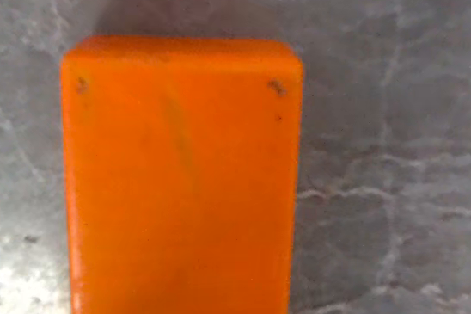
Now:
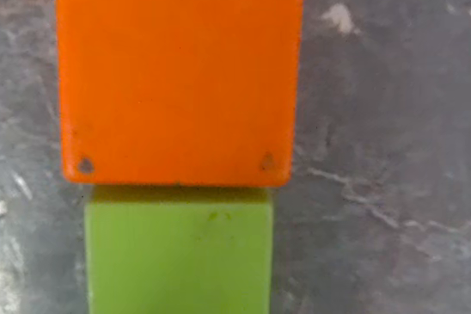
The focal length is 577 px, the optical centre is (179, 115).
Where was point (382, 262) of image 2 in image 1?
out of view
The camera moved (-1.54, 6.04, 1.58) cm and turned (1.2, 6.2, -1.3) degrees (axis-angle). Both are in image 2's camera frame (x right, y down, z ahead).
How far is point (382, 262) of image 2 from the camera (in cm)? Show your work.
Same point in image 1: out of view, so can't triangulate
Estimated depth: about 9.2 cm
